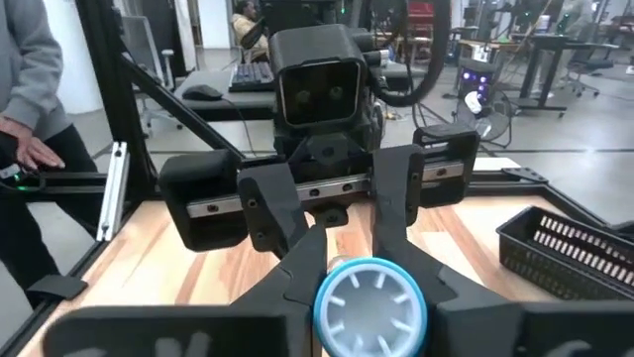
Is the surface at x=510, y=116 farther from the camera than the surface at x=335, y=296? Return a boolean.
True
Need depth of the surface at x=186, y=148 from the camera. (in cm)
It's about 291.2cm away.
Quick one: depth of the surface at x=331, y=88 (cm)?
The camera is 17.6cm from the surface at x=331, y=88.
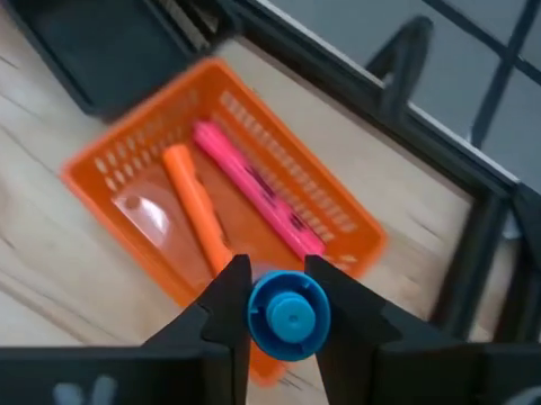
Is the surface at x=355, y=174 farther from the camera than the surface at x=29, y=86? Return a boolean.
True
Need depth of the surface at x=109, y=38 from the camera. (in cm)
It's about 25.5cm away.
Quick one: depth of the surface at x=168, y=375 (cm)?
The camera is 3.5cm from the surface at x=168, y=375.
